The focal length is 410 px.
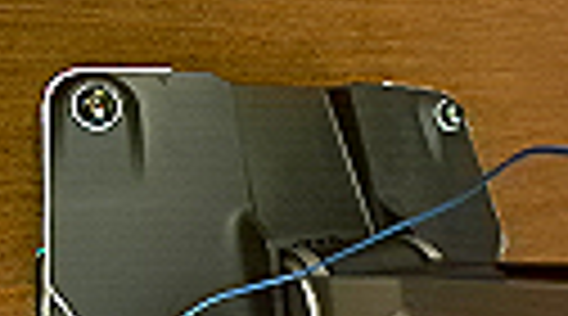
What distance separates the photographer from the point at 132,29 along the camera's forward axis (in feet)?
2.581

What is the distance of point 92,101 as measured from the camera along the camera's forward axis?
43.8 cm

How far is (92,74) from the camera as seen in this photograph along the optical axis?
17.74 inches

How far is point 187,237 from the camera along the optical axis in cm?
44.0

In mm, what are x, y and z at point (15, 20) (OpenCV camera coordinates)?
(-480, -247, 703)

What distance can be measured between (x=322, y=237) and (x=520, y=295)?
0.307 metres

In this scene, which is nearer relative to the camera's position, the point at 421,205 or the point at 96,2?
the point at 421,205

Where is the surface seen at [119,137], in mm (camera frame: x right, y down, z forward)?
(-185, -23, 448)

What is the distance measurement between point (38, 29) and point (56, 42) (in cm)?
3.8

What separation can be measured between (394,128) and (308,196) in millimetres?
179

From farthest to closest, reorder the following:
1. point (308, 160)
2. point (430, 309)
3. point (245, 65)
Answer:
point (245, 65)
point (308, 160)
point (430, 309)

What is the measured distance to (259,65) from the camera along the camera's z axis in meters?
0.853

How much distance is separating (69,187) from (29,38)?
17.63 inches

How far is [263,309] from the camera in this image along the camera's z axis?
0.423 metres

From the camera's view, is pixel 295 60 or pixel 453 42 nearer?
pixel 295 60

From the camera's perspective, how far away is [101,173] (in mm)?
428

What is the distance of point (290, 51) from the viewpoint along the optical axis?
91.0 centimetres

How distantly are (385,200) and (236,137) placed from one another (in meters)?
0.228

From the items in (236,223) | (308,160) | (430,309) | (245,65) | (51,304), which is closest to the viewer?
(430,309)

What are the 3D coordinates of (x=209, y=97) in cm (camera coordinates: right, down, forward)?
(-9.5, -7.7, 51.6)

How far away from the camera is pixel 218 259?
44.2cm

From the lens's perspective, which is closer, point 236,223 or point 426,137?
point 236,223

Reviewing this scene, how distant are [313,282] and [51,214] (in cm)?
27.0
